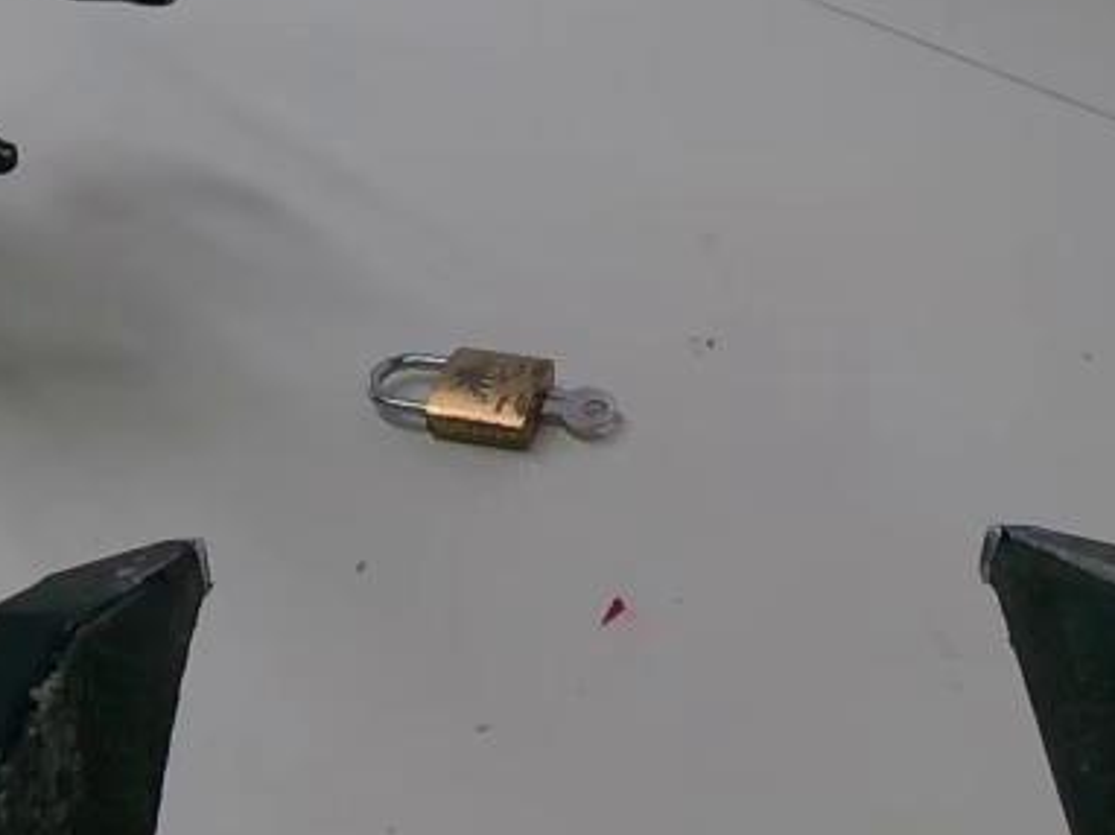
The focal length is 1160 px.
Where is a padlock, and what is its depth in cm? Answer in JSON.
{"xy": [491, 395], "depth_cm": 25.0}
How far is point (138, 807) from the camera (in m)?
0.08
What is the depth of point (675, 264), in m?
0.29
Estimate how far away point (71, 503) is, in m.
0.25
